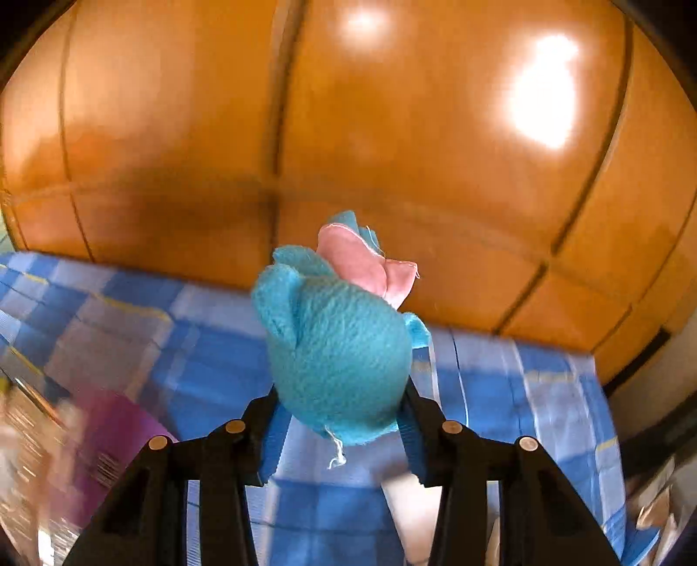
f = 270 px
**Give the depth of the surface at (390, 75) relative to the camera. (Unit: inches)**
Somewhere near 6.9 in.

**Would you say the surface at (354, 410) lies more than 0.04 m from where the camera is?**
Yes

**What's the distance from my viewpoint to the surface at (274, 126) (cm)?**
Estimated at 21.8 cm.

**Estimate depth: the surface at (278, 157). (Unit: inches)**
Roughly 9.6 in.

